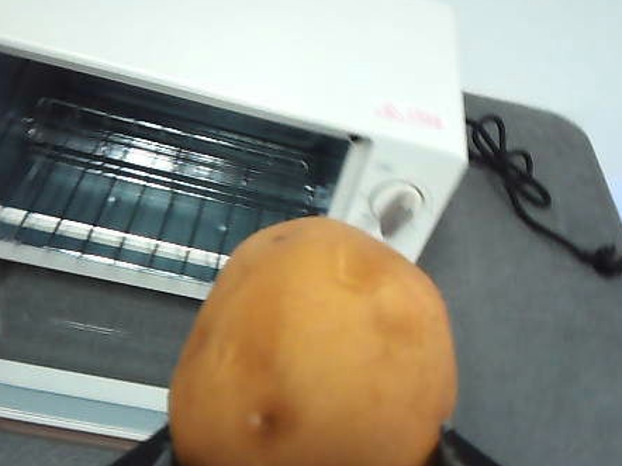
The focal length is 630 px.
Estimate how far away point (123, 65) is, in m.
0.376
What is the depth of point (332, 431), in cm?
10.4
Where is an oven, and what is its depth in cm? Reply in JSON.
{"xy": [204, 54], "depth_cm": 40.2}
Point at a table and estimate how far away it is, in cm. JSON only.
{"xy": [555, 406], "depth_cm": 56.2}
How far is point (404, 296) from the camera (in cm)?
11.9
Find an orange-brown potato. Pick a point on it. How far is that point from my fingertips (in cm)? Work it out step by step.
Where the fingertips would meet: pixel (313, 441), depth: about 13.4 cm
Orange-brown potato: pixel (310, 406), depth: about 10.4 cm
Ahead = object depth - fingertip depth = 10.4 - 13.4 = -3.0 cm
Right of the fingertips: about 0.0 cm
Down from the fingertips: about -1.2 cm
Straight-line distance = sqrt(ahead^2 + right^2 + down^2) = sqrt((-3.0)^2 + 0.0^2 + (-1.2)^2) = 3.2 cm
